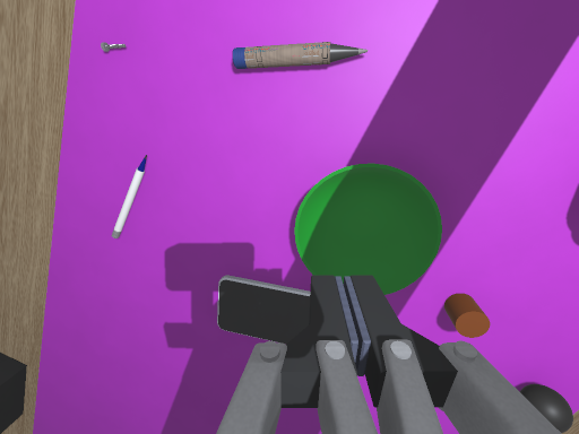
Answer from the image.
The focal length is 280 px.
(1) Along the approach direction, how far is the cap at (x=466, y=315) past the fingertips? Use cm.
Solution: 10.6 centimeters
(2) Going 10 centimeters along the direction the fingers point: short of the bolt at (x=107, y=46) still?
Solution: yes
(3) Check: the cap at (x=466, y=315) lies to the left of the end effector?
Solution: no
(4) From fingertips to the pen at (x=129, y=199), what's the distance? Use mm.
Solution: 276 millimeters
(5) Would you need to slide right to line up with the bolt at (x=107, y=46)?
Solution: no
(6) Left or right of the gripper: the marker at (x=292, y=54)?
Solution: left
